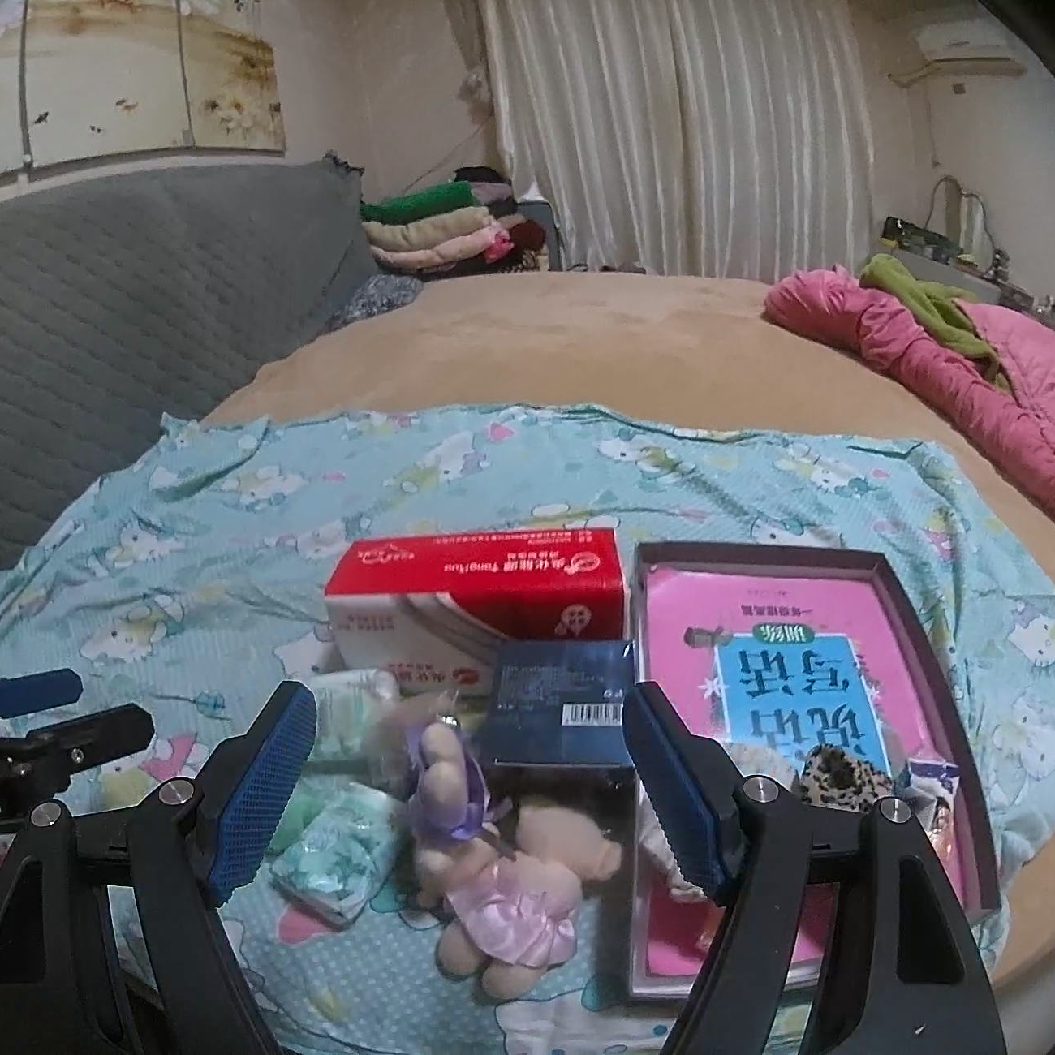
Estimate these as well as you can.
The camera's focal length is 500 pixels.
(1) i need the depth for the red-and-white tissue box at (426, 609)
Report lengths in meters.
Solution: 0.278 m
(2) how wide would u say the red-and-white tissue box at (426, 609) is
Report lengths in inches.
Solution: 3.9 in
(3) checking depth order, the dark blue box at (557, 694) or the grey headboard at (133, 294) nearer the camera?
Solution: the dark blue box
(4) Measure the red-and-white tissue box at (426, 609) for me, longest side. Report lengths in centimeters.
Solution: 17.3 cm
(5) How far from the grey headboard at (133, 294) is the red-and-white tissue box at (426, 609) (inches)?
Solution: 34.3 in
